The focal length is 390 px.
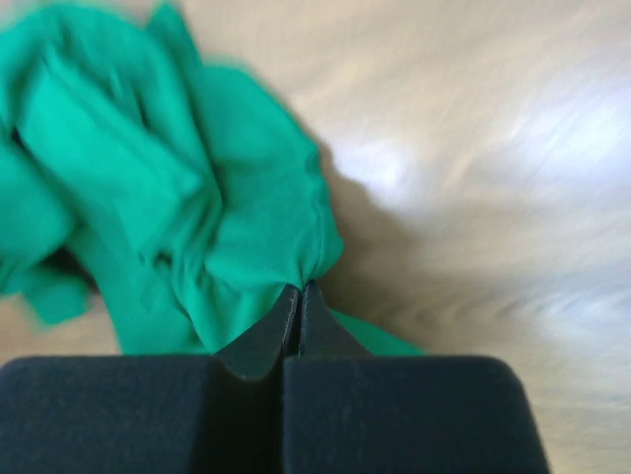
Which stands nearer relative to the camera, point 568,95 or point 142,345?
point 568,95

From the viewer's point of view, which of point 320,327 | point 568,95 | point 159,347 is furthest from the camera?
point 159,347

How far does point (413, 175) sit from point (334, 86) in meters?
0.064

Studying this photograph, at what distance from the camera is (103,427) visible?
0.102 feet

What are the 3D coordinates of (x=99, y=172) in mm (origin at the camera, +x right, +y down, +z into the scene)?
(-121, -37, 212)

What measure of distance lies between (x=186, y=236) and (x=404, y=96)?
137 millimetres

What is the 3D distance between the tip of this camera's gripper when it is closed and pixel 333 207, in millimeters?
75

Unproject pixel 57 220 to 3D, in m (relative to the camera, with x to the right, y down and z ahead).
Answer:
(-0.150, -0.011, 0.221)

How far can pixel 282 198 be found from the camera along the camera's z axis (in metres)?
0.209

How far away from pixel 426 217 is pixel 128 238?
6.43 inches

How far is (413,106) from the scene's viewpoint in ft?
0.626

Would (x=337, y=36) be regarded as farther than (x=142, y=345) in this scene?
No

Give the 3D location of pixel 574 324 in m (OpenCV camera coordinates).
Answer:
(0.114, 0.038, 0.171)

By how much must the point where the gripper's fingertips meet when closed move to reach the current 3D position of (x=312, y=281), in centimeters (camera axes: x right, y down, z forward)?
(0.4, -0.3, -0.2)

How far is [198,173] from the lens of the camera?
0.679 ft

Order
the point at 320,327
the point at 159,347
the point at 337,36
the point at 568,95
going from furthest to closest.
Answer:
the point at 159,347, the point at 337,36, the point at 568,95, the point at 320,327

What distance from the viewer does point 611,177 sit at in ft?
0.527

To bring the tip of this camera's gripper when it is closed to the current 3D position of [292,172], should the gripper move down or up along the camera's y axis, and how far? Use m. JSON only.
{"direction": "up", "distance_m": 0.056}

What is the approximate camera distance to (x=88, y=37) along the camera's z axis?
0.729 ft

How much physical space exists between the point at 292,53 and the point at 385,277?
0.134 m

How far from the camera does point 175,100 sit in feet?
0.710

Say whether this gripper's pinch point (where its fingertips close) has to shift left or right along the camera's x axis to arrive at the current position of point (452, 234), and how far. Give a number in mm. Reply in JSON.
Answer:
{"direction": "right", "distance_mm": 72}

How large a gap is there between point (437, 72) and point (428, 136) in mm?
30

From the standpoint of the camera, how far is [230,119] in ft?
0.731

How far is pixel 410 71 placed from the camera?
0.623ft

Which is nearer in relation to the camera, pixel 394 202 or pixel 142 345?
pixel 394 202

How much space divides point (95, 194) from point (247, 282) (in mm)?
107
